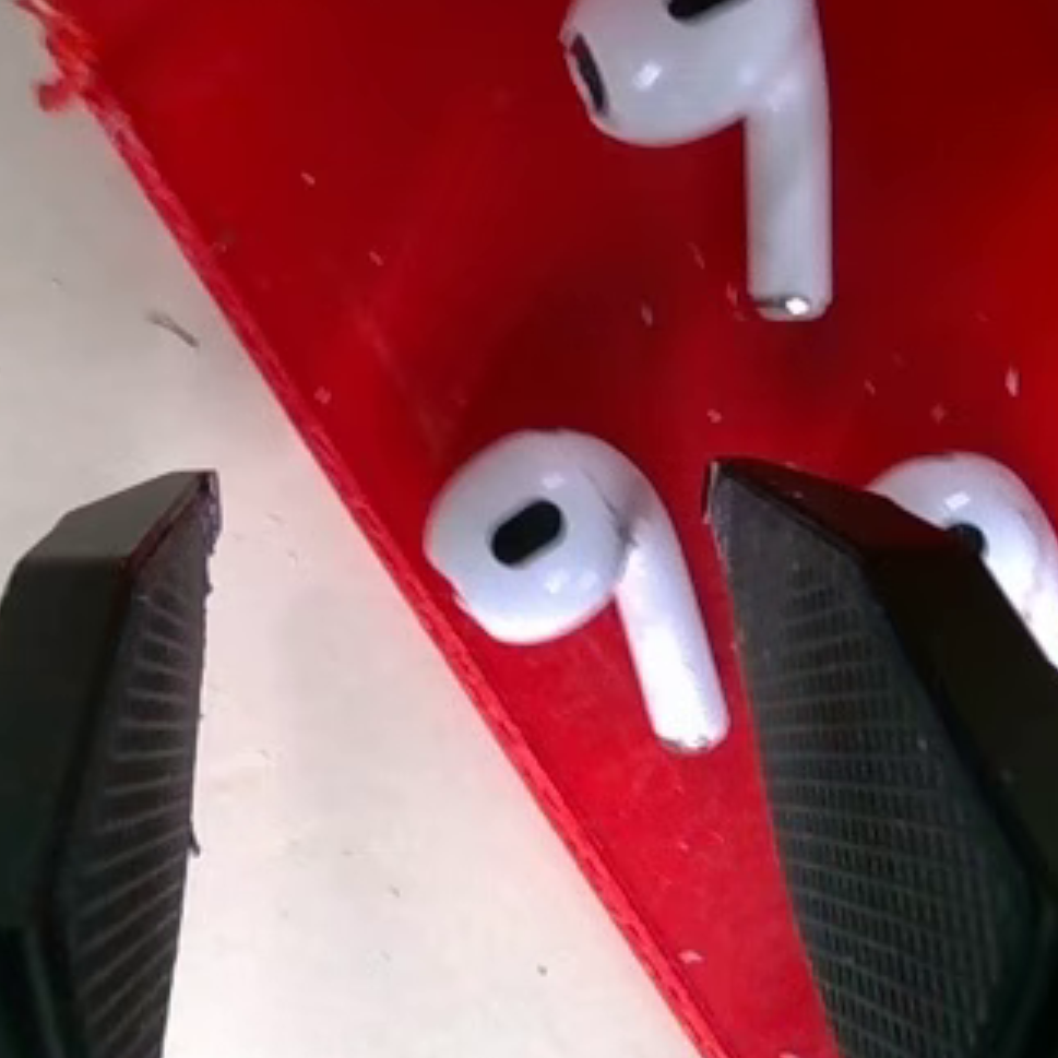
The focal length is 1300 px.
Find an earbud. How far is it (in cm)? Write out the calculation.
Position in the image: (692, 31)
Endpoints: (609, 135), (827, 107)
Size in the image = √((827 − 609)² + (135 − 107)²) = 220 px
True size ≈ 1.9 cm
Depth = focal length × true size / size in the image = 1300 × 1.9 / 220 = 11.2 cm
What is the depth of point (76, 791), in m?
0.065
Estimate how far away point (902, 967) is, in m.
0.070
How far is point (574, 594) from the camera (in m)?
0.110
